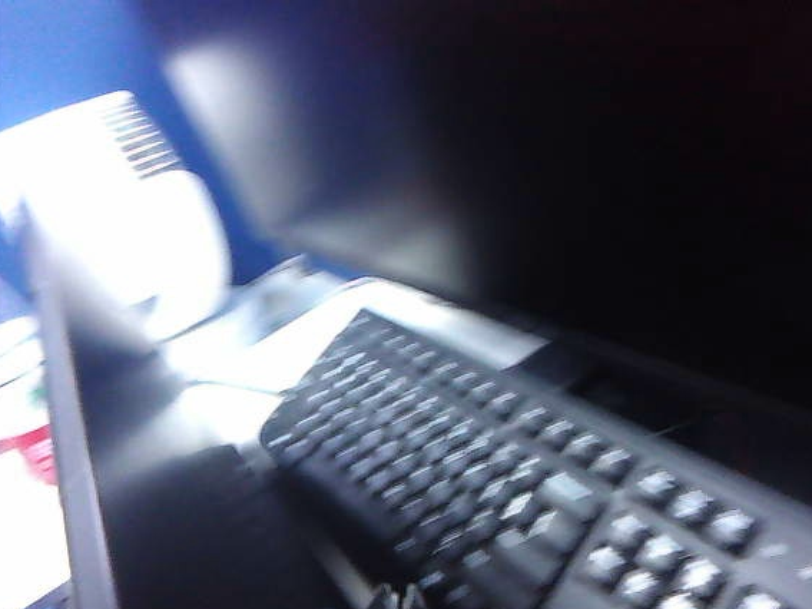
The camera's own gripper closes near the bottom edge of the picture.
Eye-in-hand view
Query: Does the TCP fall short of the separate keyboard at pixel (582,552) after 3 inches along its heading?
A) No
B) Yes
Result: B
Query: Looking at the gripper, is the separate keyboard at pixel (582,552) off to its left or its right?
A) right
B) left
Result: A
